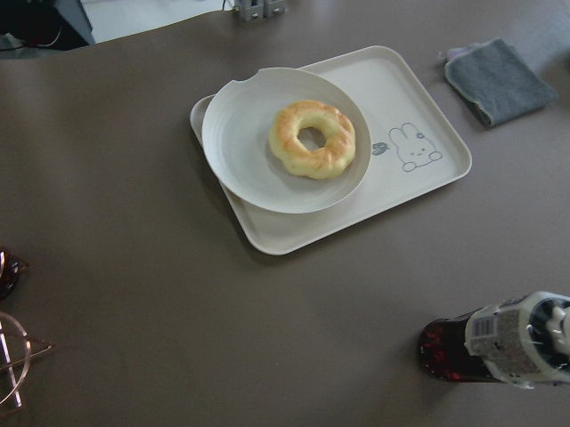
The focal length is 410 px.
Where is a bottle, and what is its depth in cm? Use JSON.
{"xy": [513, 342], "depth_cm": 30.2}
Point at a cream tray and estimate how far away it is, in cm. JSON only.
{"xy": [420, 155], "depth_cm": 53.4}
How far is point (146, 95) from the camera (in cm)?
51.9
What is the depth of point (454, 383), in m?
0.429
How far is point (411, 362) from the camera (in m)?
0.431
